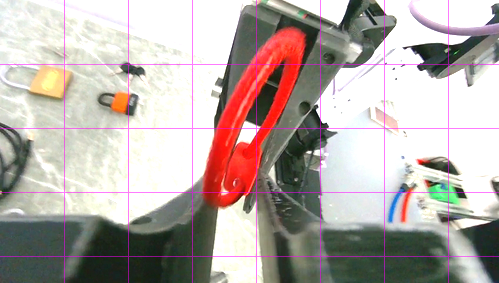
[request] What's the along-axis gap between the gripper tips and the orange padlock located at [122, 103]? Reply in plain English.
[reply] Looking down the gripper's axis, the fingertips are behind the orange padlock located at [122, 103] by 294mm.
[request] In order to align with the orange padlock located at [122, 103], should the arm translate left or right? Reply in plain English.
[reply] Compared with the jaws, the orange padlock located at [122, 103] is off to the left.
